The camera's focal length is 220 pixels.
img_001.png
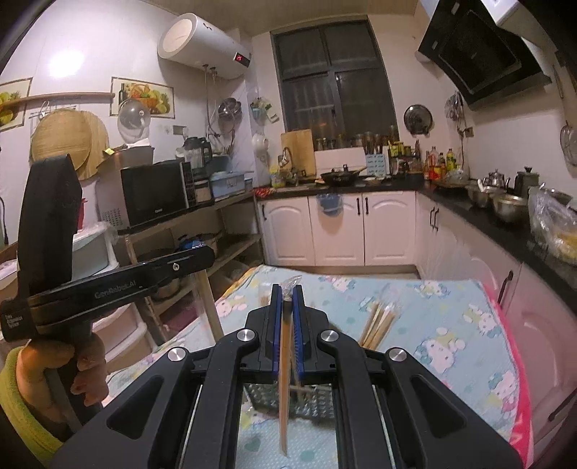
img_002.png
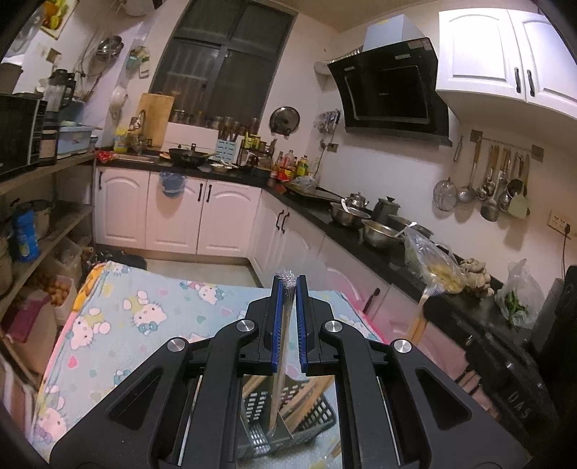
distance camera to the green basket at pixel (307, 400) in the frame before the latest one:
0.8 ft
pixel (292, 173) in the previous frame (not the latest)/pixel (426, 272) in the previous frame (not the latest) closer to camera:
pixel (426, 272) in the previous frame (not the latest)
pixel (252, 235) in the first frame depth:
6.0 ft
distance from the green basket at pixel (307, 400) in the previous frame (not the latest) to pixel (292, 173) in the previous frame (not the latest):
6.4 ft
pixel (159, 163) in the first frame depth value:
3.0 ft
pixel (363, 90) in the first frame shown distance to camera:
5.9 ft
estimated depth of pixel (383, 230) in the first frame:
5.1 ft
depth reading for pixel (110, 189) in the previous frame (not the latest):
2.5 ft
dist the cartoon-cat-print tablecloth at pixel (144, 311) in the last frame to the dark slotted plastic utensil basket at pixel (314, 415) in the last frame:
1.3 ft
